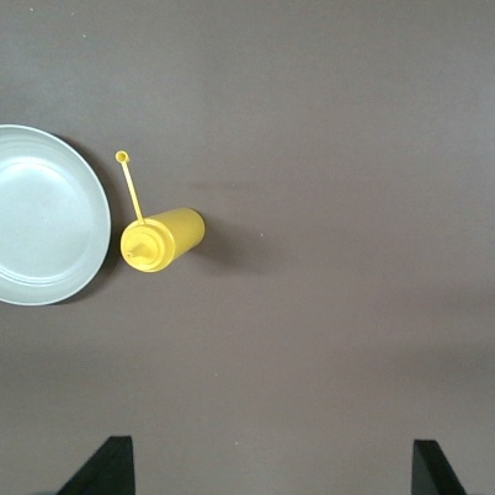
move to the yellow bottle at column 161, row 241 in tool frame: 113 millimeters to the left, then 60 millimeters up, then 257 millimeters forward
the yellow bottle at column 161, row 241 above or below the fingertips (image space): above
